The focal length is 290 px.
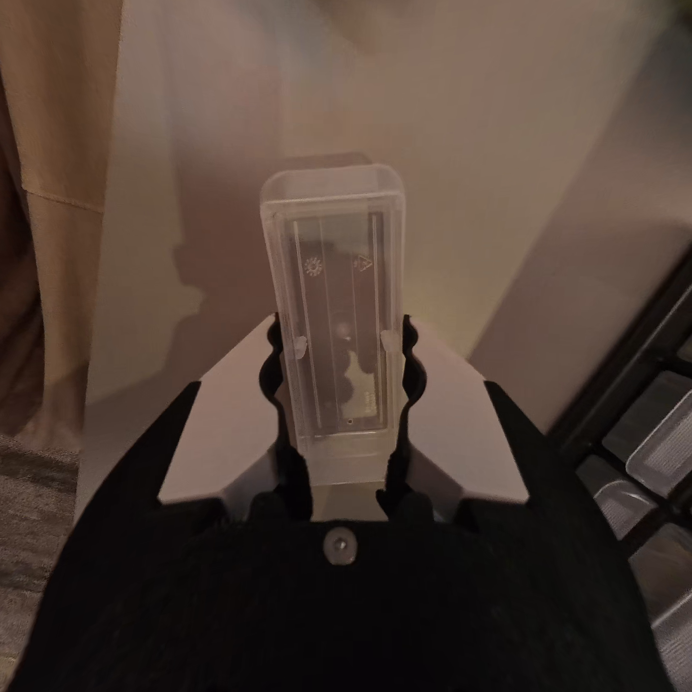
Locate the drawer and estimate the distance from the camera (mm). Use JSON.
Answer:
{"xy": [337, 262], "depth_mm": 138}

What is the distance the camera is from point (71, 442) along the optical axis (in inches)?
9.70

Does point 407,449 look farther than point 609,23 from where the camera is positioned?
No

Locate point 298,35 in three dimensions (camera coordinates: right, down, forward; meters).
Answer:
(-0.020, -0.133, 0.125)

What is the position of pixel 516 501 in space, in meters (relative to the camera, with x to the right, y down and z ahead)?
(0.035, 0.032, 0.060)

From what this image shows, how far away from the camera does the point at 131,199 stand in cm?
14.5

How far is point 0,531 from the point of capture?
1073 millimetres

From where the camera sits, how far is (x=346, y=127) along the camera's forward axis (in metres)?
0.136

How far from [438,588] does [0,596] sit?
6.849ft

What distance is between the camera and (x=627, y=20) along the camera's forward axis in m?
0.124

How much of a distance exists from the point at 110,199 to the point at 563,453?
29.0cm

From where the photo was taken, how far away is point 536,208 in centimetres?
14.9

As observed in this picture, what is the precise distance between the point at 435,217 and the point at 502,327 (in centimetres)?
7.5

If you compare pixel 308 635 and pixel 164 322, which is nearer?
pixel 308 635

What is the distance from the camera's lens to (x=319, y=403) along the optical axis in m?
0.165

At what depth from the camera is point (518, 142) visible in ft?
0.457

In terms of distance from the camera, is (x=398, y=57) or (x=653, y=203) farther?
(x=653, y=203)

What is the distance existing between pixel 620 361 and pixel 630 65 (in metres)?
0.141
